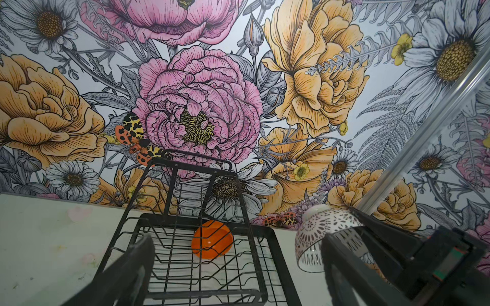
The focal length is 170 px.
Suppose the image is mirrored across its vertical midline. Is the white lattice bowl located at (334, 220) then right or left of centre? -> left
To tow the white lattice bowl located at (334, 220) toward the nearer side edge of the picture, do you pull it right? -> yes
